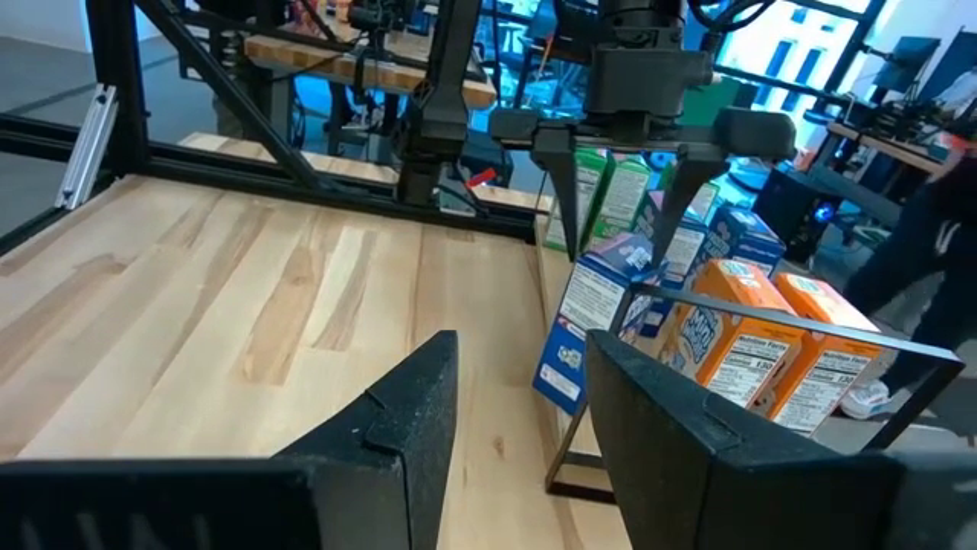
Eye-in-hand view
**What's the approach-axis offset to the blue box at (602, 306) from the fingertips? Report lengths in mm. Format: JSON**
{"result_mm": 202}

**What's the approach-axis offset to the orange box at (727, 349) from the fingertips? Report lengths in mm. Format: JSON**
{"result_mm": 190}

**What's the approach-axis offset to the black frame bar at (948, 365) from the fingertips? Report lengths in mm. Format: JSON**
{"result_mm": 158}

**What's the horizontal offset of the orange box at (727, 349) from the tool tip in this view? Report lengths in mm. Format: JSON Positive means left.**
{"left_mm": -147}

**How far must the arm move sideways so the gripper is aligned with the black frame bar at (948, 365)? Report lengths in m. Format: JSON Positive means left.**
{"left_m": -0.262}

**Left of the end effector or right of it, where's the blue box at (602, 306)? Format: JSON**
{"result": "right"}

